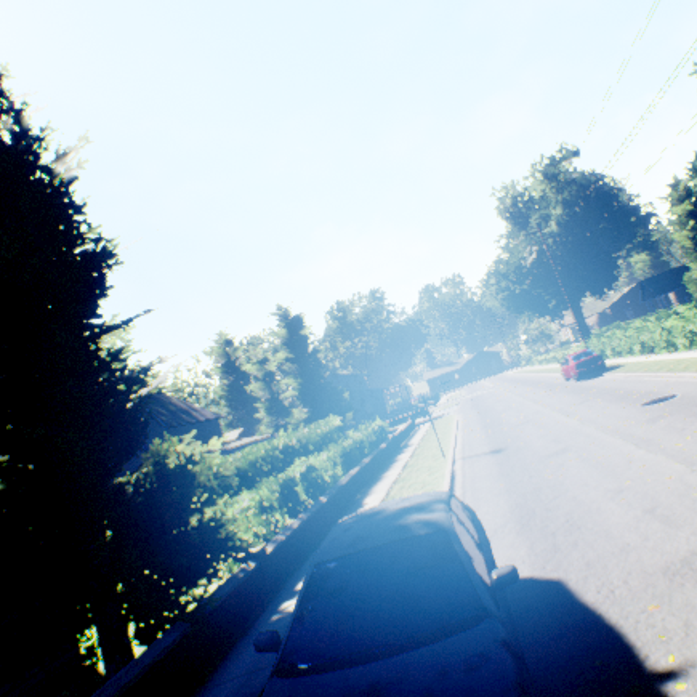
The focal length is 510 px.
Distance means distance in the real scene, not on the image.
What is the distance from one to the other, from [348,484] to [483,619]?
14.0 meters

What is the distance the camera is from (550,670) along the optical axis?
4644mm

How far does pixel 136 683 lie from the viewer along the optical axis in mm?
6645

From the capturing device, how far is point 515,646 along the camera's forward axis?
11.7 ft

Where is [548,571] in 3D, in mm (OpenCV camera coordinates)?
(2642, 2895, 6592)

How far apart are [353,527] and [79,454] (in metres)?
5.05

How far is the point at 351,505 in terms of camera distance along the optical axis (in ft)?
53.9

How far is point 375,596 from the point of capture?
4.23 m

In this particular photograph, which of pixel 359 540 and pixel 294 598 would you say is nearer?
pixel 359 540

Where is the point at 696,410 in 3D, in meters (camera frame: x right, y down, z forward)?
(8.52, 1.54, 11.64)

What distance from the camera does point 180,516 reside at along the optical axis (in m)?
8.82

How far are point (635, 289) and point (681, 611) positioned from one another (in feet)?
263

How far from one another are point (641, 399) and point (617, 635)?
1324cm

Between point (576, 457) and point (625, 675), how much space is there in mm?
8251

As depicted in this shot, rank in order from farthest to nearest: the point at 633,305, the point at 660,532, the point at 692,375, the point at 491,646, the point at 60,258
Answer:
the point at 633,305 > the point at 692,375 > the point at 60,258 > the point at 660,532 > the point at 491,646

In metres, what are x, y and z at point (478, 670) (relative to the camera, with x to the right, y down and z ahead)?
(0.84, 2.03, 3.30)

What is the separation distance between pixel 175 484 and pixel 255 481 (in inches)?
665

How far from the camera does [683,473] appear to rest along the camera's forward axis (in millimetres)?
7967

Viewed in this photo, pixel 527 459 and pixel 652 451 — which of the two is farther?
pixel 527 459

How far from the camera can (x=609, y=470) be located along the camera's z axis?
384 inches

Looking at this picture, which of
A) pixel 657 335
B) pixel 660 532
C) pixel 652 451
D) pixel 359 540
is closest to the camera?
pixel 359 540

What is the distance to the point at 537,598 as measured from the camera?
6.02m

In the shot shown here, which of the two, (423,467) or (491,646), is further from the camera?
(423,467)
